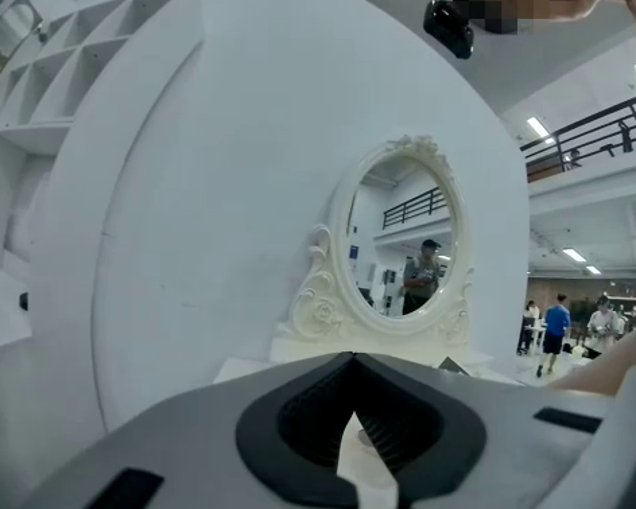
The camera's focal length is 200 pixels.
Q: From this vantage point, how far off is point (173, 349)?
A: Its depth is about 21.0 inches.
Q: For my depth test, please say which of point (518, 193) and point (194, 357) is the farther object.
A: Point (518, 193) is more distant.
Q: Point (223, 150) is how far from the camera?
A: That's 23.0 inches.
